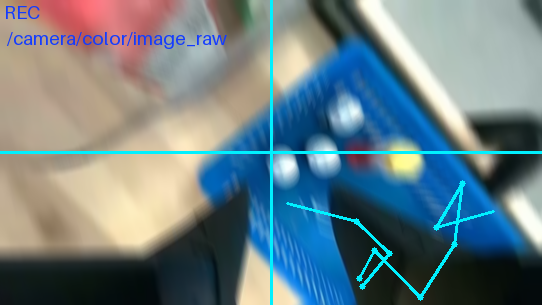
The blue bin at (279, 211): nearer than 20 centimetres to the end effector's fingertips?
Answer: Yes.
